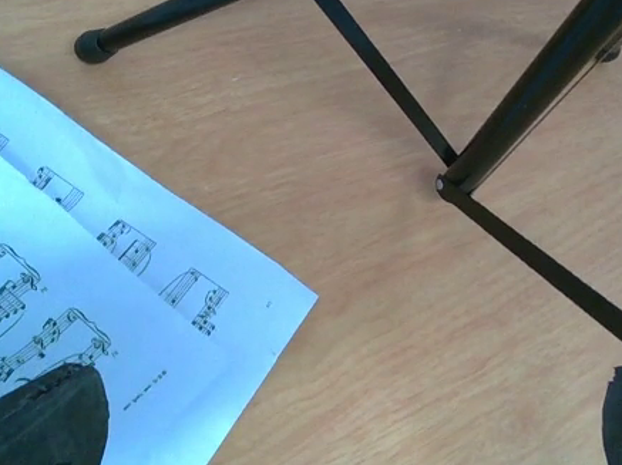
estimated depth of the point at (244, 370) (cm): 27.5
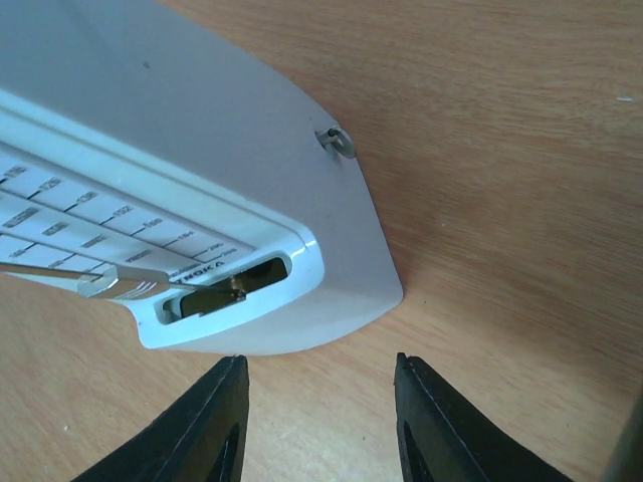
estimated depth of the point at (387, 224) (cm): 18.0
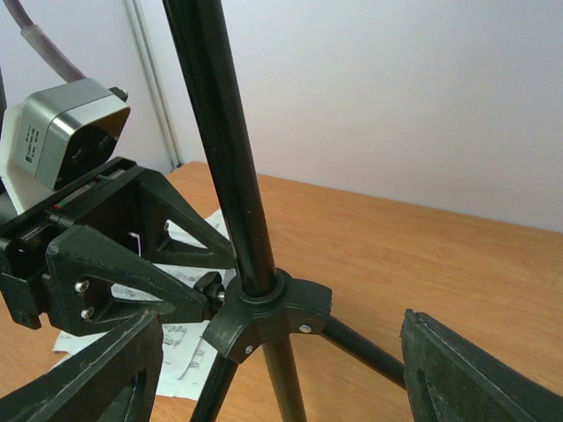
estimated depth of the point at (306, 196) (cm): 73.6
